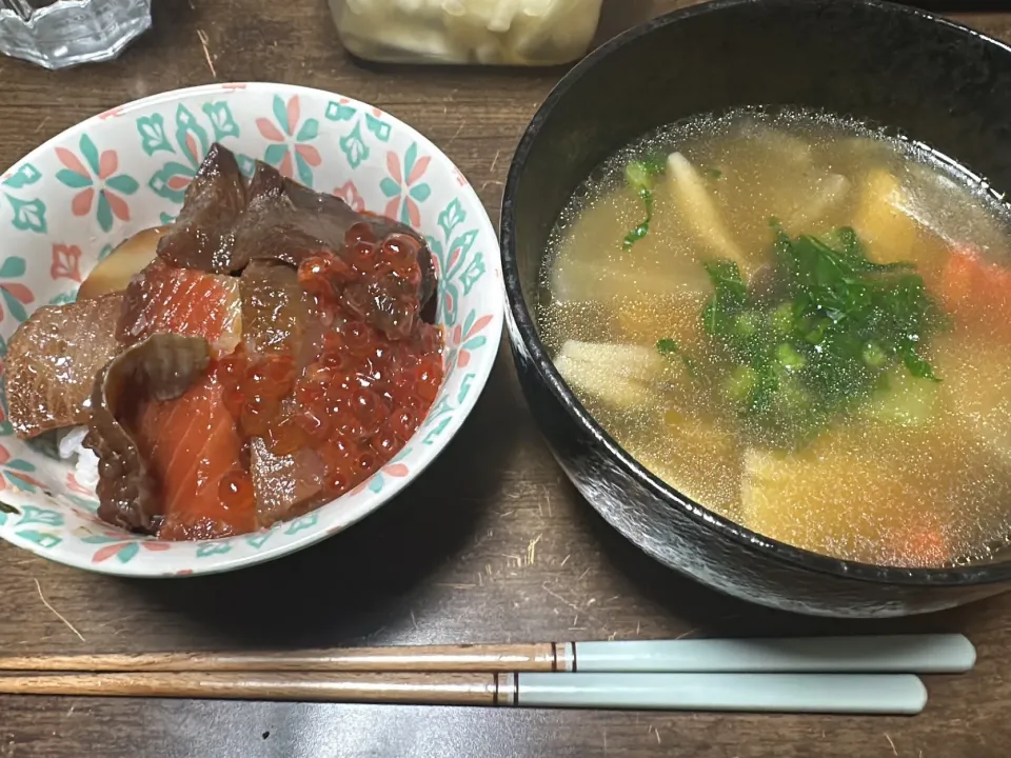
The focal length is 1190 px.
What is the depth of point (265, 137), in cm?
33.1
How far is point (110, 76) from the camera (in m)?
0.381
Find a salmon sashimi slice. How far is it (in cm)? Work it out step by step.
Pixel: (197, 463)
Edges: (182, 396), (214, 537)
Size in the image = sqrt((214 - 182)^2 + (537 - 396)^2) = 145 px
Real size: about 3.4 cm
Distance from the camera = focal length * real size / size in the image = 1190 * 3.4 / 145 = 27.9 cm
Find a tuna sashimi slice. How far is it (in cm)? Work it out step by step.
Pixel: (59, 363)
Edges: (17, 433), (106, 295)
Size in the image = sqrt((106 - 17)^2 + (433 - 295)^2) = 164 px
Real size: about 4.0 cm
Distance from the camera = focal length * real size / size in the image = 1190 * 4.0 / 164 = 29.0 cm
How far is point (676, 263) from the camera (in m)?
0.294
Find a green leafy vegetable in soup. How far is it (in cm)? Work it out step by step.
Pixel: (814, 333)
Edges: (662, 352), (924, 288)
Size in the image = sqrt((924 - 662)^2 + (352 - 288)^2) = 270 px
Real size: about 6.4 cm
Distance from the camera = focal length * real size / size in the image = 1190 * 6.4 / 270 = 28.2 cm
